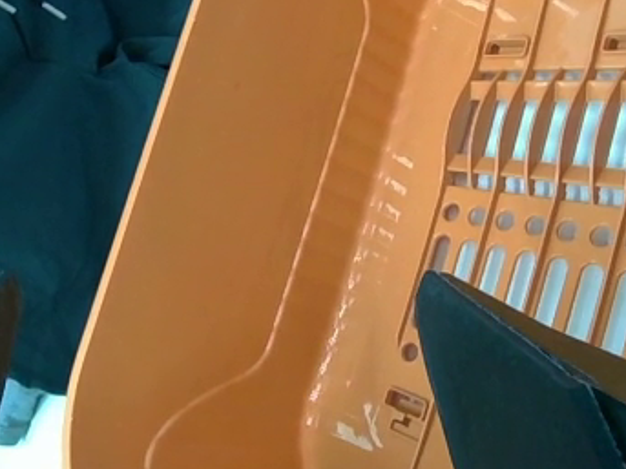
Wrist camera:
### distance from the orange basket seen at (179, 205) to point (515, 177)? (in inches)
6.7

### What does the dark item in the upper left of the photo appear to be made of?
Fabric

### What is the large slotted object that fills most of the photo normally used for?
Holding or carrying items

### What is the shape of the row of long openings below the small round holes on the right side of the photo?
The openings are elongated slots with rounded ends.

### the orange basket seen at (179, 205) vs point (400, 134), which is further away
point (400, 134)

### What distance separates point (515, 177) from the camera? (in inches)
14.7

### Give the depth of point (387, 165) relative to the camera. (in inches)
16.7

